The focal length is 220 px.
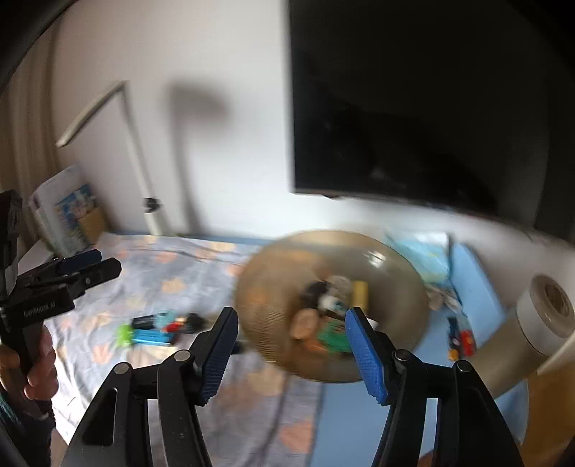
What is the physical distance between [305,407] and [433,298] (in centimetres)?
28.3

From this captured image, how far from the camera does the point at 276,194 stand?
43.2cm

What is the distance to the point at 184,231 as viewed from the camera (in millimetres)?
548

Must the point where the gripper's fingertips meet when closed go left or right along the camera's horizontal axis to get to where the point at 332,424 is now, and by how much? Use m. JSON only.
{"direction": "right", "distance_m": 0.050}

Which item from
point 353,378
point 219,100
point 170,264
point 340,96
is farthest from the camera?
point 170,264

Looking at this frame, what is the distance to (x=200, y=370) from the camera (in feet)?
0.217

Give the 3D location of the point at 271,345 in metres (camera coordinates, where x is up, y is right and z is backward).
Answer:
(-0.111, -0.022, -0.253)

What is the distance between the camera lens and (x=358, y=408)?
8.41 inches

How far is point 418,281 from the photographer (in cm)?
28.4

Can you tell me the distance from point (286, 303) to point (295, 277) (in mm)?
52

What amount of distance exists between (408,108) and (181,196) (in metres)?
0.499

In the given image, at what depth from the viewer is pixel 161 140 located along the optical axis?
398 millimetres

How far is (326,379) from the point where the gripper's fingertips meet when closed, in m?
0.117

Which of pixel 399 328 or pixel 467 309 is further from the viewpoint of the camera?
pixel 467 309

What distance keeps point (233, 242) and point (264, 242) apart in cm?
7.5

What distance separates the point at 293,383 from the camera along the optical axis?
24.8 cm

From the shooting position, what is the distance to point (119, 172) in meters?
0.471

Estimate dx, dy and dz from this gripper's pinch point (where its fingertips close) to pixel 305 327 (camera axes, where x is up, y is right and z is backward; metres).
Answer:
(-0.066, 0.021, -0.169)

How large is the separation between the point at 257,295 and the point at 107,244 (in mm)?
560

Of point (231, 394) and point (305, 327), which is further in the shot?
point (305, 327)

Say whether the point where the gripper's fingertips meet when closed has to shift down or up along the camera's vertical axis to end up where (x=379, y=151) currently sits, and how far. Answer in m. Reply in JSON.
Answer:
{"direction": "up", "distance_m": 0.169}

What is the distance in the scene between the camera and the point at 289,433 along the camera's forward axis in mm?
194

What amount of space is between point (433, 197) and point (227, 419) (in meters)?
0.403

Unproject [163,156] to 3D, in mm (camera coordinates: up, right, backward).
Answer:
(228, -296, -423)

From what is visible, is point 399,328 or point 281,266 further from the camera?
point 281,266

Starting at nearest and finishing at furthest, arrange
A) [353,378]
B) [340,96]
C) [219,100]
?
[353,378]
[340,96]
[219,100]

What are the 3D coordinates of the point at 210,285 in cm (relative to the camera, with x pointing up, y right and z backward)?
(-5.8, -14.8, -39.4)
